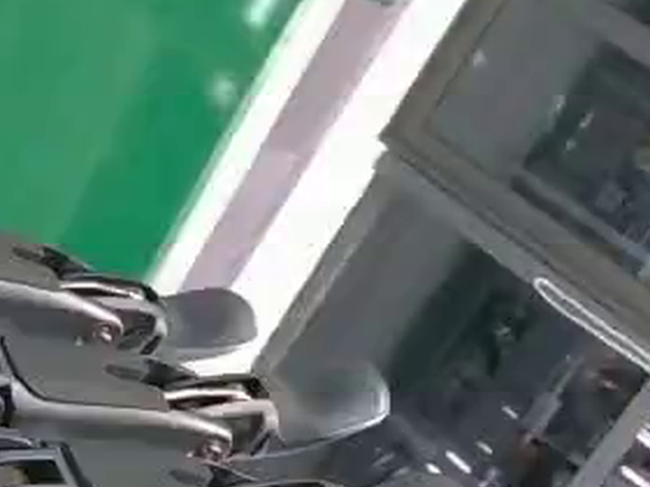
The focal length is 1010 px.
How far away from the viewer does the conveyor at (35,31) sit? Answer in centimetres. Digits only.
56.5
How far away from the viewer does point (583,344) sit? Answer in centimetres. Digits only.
270.3
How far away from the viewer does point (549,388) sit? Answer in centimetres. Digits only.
275.3
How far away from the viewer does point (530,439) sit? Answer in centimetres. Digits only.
278.4
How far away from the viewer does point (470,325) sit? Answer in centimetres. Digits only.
283.3
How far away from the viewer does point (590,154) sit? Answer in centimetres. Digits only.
270.1
